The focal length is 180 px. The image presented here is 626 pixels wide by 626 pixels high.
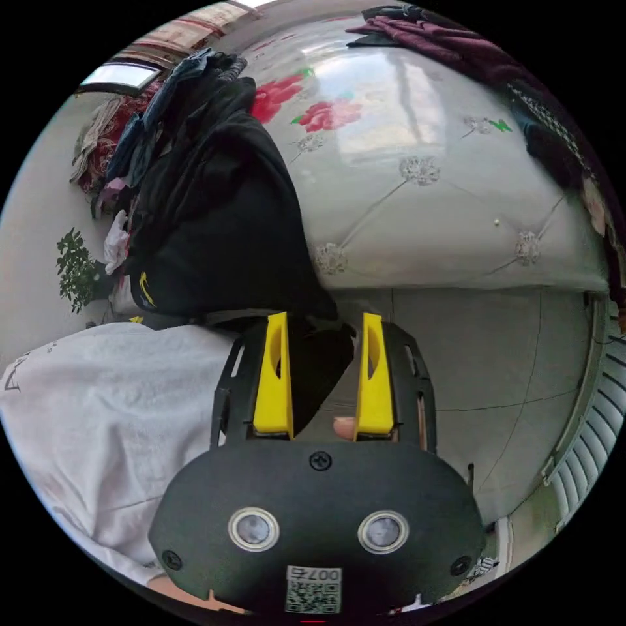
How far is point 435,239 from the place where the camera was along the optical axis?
95mm

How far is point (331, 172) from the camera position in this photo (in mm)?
96

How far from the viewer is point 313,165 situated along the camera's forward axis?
3.79 inches
